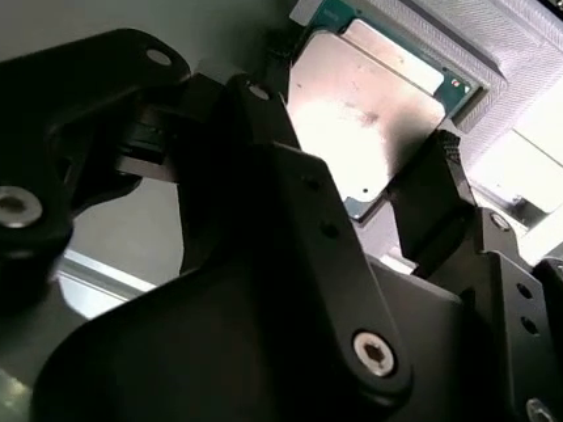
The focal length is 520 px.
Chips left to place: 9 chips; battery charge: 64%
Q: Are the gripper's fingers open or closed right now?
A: Partly open, around a chip
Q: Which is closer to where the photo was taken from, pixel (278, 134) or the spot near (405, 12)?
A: Pixel (278, 134).
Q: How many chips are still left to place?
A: There are 9 chips left to place.
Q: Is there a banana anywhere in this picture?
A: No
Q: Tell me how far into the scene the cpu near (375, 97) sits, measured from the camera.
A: About 0.14 m.
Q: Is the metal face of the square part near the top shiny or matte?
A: Shiny
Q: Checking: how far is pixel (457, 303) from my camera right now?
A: About 0.10 m.
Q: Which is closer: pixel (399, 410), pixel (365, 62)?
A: Pixel (399, 410).
